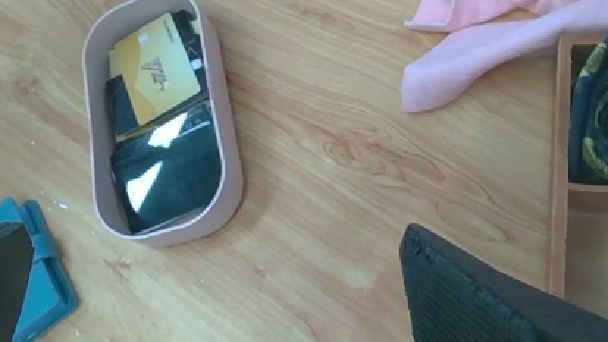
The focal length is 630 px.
Q1. How wide is the gold card at [150, 62], so I know how far to open the claw?
A1. Around 54 mm

